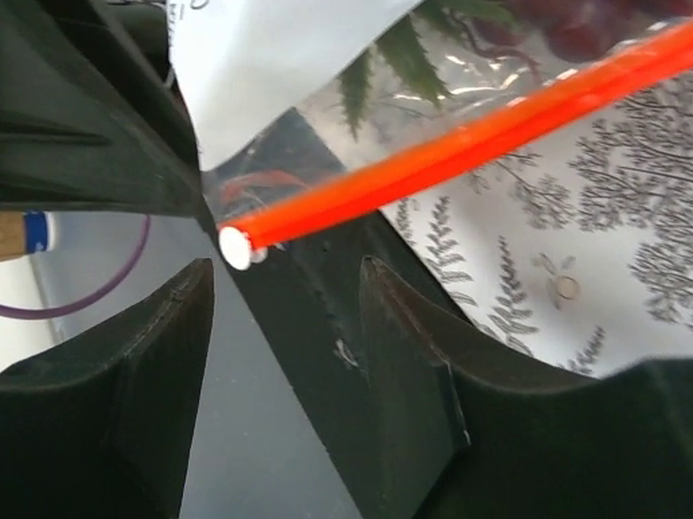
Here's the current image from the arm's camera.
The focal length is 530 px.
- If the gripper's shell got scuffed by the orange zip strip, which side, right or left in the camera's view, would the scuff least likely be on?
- left
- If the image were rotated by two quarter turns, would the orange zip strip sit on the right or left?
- left
